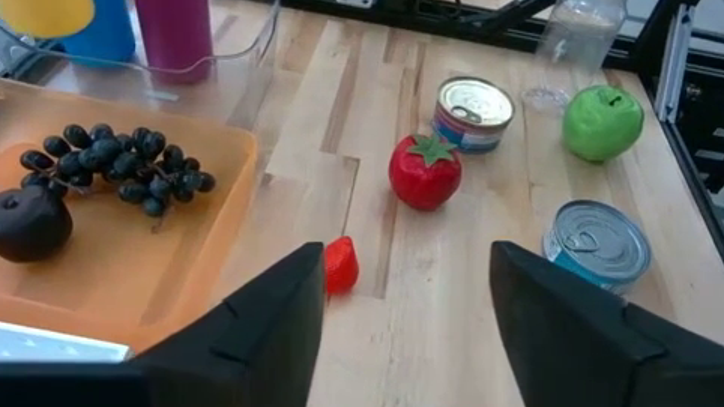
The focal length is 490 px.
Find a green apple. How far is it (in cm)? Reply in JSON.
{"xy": [606, 111], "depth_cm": 50.1}
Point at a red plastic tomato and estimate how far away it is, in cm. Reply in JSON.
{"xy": [425, 164], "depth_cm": 42.2}
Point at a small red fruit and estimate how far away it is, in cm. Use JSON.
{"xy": [341, 268], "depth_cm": 36.9}
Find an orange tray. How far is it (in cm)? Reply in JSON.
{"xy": [120, 290], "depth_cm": 36.5}
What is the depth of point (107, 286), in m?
0.367
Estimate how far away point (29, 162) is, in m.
0.396
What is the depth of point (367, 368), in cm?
35.0
